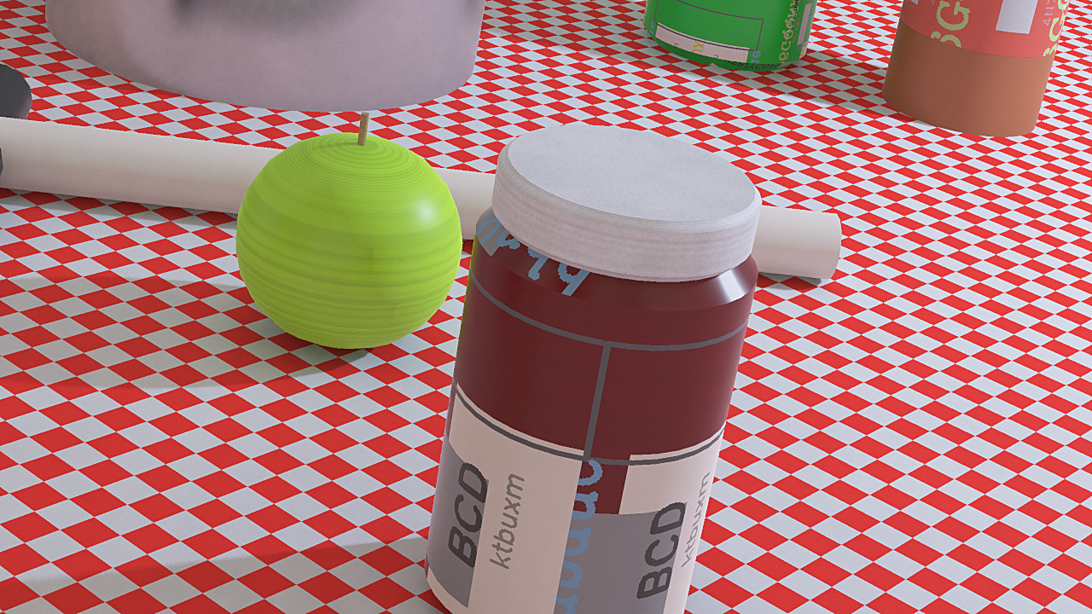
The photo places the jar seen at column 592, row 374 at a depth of 451 mm.
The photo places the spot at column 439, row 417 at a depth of 596 mm.
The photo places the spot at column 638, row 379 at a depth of 452 mm.
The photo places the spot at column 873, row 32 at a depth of 1070 mm.
